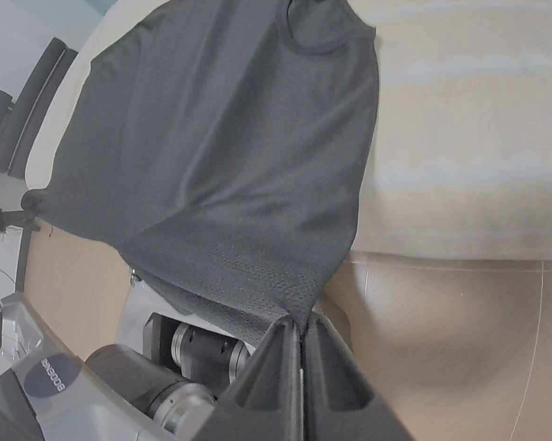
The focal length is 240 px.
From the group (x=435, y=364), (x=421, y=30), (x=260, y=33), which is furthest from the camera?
(x=435, y=364)

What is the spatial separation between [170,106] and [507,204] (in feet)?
1.043

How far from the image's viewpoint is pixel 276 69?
0.602ft

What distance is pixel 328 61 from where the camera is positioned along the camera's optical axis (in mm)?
166

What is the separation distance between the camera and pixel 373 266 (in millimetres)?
517

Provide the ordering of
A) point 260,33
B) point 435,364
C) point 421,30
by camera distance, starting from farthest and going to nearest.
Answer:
1. point 435,364
2. point 260,33
3. point 421,30

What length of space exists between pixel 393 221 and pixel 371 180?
4.1 cm

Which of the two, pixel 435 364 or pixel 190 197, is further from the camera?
pixel 435 364

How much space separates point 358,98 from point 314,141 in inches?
1.76

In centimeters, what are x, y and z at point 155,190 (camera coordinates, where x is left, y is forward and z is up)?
(11.7, 22.3, 2.7)

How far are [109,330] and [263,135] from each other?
1.138 metres

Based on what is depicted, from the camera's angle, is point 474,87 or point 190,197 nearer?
point 474,87

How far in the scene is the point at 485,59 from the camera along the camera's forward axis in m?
0.111

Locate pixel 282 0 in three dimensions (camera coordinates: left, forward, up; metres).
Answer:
(-0.003, 0.200, 0.236)

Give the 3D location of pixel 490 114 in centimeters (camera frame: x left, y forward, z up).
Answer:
(-13.4, 10.9, 6.3)

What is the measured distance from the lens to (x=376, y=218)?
172mm

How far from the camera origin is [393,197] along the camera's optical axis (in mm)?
150

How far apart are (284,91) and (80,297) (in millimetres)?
1428

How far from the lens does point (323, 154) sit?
0.148 meters

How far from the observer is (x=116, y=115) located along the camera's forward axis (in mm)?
306

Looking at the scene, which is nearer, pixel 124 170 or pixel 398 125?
pixel 398 125

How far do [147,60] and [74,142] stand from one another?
0.215 metres

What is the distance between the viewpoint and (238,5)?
0.773 feet
